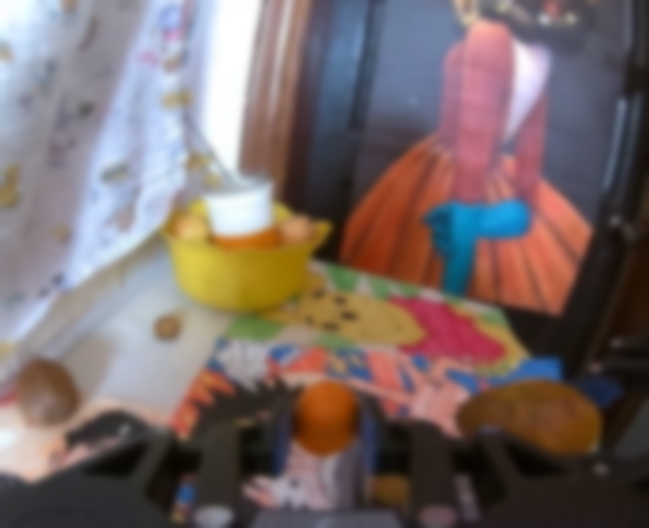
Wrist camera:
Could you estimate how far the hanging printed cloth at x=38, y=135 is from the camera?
Around 20.5 cm.
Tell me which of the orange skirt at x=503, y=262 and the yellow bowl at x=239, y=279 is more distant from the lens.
The orange skirt is the more distant one.
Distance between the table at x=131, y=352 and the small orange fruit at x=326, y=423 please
That's roughly 29.2 cm.
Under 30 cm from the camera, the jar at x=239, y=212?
No
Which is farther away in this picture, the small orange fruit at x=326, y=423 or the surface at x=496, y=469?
The more distant is the small orange fruit at x=326, y=423.
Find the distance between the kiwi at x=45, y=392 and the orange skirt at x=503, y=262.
Straight line: 88.5 cm.
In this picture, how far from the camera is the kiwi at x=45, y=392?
Around 22.5 cm.
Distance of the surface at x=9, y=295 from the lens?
It's roughly 21.5 cm from the lens.
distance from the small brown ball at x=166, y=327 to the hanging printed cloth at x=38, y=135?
24.4 cm
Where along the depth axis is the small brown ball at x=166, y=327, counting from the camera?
The camera is 38.3 cm from the small brown ball at x=166, y=327.
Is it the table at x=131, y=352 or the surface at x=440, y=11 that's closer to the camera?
The table at x=131, y=352 is the nearer one.
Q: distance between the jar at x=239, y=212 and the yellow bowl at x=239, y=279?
The distance is about 7.6 cm.
